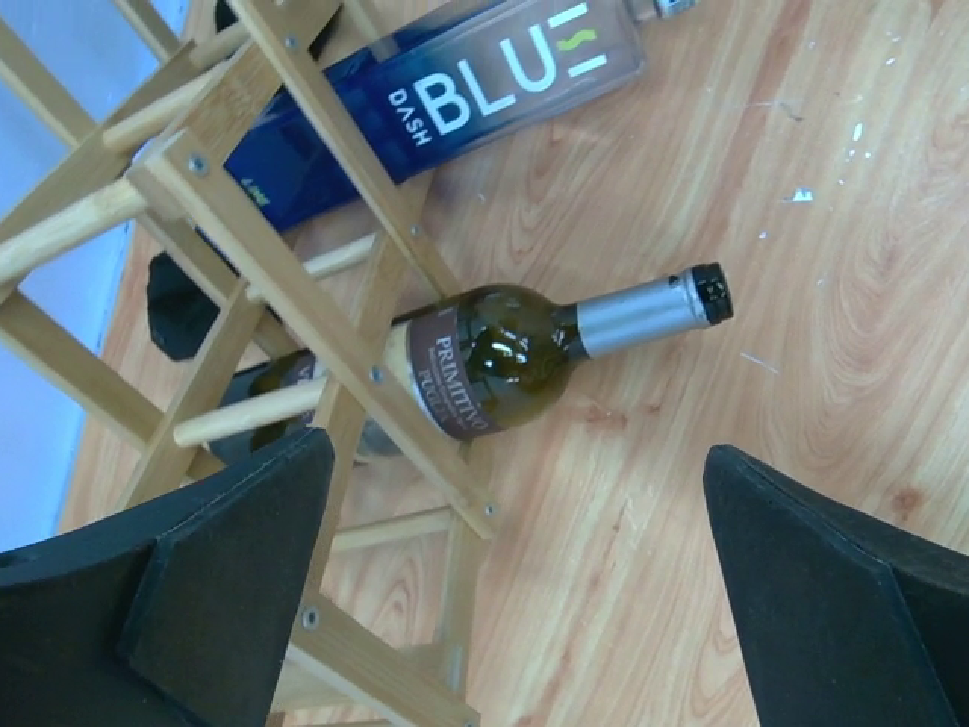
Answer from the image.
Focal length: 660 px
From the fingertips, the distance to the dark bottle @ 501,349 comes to 16.1 centimetres.
